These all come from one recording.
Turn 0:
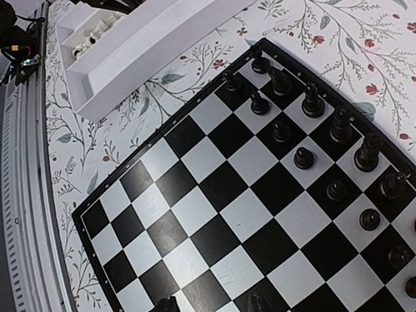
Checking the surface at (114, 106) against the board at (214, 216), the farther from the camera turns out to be the surface at (114, 106).
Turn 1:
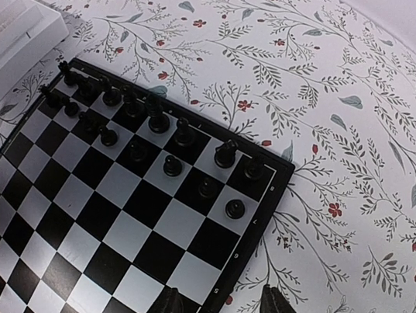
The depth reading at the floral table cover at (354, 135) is 10.0 in.
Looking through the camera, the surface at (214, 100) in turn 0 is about 10.4 in away.
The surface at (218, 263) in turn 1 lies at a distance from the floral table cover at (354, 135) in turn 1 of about 7.6 in.
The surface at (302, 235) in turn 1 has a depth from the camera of 8.5 in.
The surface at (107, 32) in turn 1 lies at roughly 12.5 in from the camera.
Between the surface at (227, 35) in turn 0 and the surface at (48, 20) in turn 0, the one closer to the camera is the surface at (227, 35) in turn 0.
